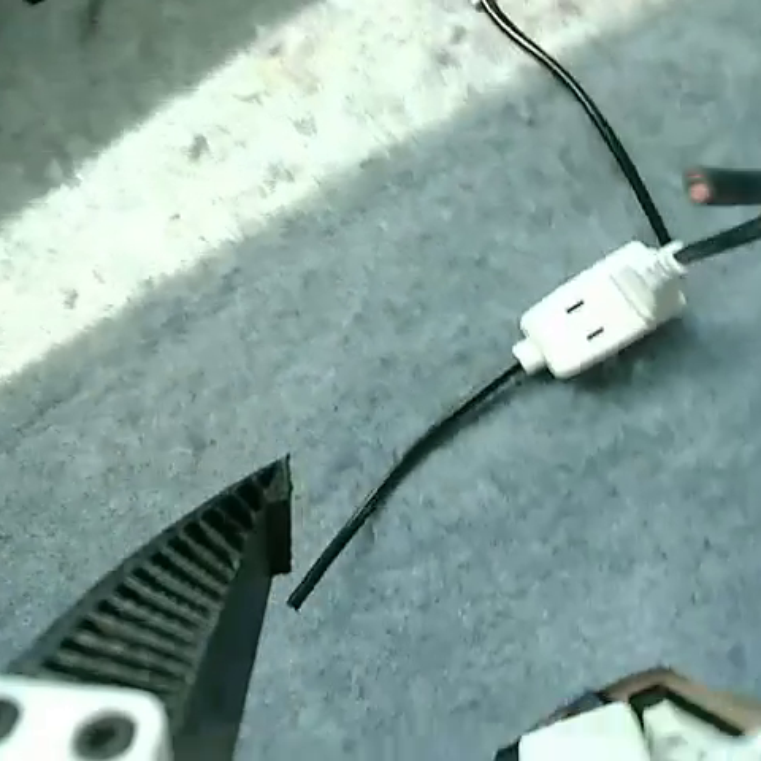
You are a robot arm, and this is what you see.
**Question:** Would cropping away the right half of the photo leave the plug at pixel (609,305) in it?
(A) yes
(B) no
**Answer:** (B) no

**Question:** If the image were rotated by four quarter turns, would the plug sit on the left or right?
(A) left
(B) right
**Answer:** (B) right

